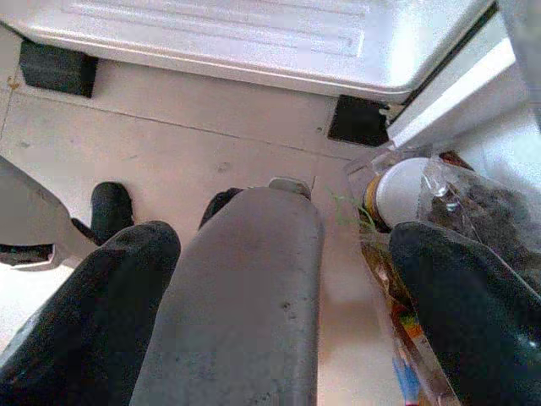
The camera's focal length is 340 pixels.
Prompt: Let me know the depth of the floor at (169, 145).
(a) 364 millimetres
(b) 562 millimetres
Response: b

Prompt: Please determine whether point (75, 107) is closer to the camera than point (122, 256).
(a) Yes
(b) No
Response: b

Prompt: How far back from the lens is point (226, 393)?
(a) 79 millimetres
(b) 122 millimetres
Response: a

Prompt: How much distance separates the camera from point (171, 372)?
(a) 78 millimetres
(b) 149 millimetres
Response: a

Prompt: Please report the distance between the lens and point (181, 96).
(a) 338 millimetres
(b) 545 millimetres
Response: b

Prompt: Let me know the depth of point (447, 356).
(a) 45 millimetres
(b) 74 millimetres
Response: b

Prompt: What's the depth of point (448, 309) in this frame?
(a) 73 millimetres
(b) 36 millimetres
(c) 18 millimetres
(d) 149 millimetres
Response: a

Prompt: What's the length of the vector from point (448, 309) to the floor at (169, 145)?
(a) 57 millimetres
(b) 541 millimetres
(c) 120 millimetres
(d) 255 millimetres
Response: b

